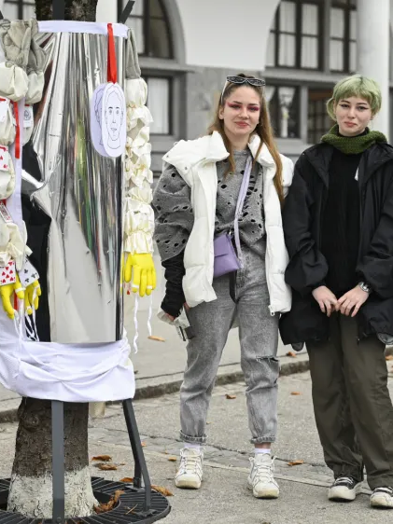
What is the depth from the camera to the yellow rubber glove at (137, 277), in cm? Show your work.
Edge pixels: (141, 253), (141, 296)
Physical size across the line of sight ≈ 17.2 cm
Size in pixels = 296 − 253 = 43 px
Focal length ≈ 1230 px
Depth = focal length × physical size / size in pixels = 1230 × 17.2 / 43 = 492.0 cm
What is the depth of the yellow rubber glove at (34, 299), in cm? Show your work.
Edge pixels: (33, 281), (33, 312)
Physical size across the line of sight ≈ 11.9 cm
Size in pixels = 312 − 281 = 31 px
Depth = focal length × physical size / size in pixels = 1230 × 11.9 / 31 = 472.2 cm
